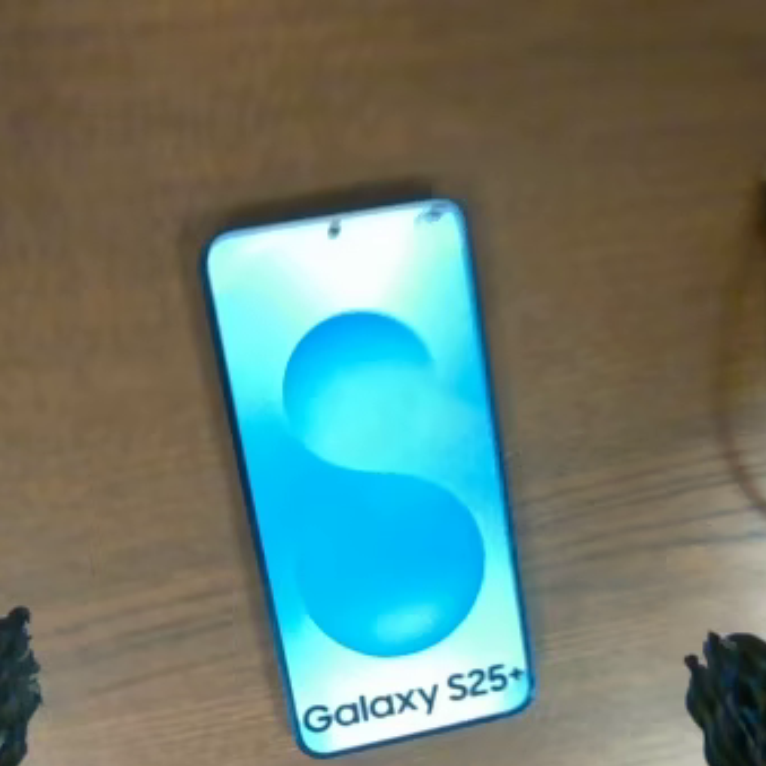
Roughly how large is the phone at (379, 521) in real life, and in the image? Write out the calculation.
Physical span ≈ 15.8 cm
Edge pixels: (329, 216), (415, 735)
Apparent span = √((415 − 329)² + (735 − 216)²) = 526 px
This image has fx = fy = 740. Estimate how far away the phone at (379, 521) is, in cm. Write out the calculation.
Distance = focal length × physical span / apparent span = 740 × 15.8 / 526 = 22.2 cm
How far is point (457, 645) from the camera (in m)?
0.22
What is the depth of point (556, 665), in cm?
23.8
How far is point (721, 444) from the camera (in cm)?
23.8
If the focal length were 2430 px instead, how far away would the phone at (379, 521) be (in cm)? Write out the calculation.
Distance = focal length × physical span / apparent span = 2430 × 15.8 / 526 = 73.0 cm
